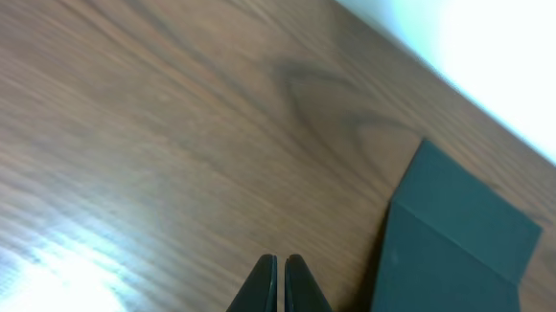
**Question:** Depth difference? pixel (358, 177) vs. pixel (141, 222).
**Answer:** Estimated 5.2 centimeters.

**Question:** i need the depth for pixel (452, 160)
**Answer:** Approximately 34.6 centimeters.

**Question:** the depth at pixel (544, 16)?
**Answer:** The camera is 25.3 centimeters from pixel (544, 16).

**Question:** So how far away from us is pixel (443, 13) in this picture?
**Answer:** It's 29.5 centimeters away.

